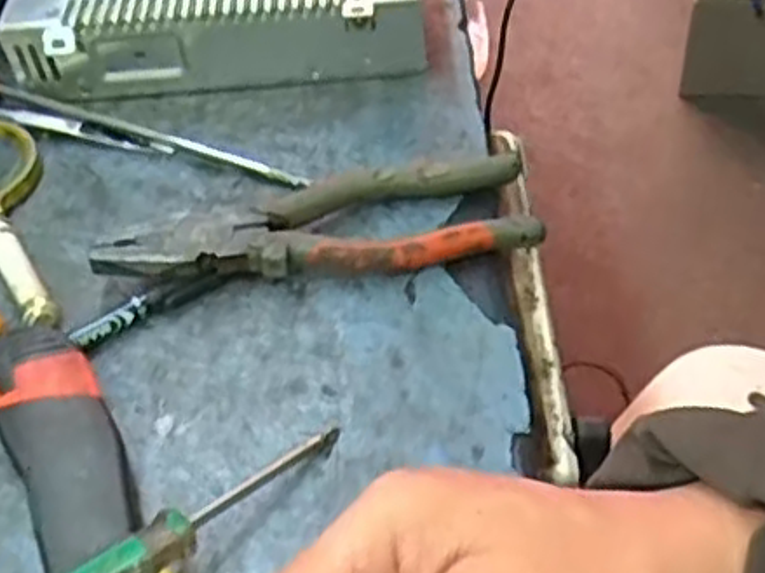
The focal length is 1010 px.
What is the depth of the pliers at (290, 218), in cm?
45.4
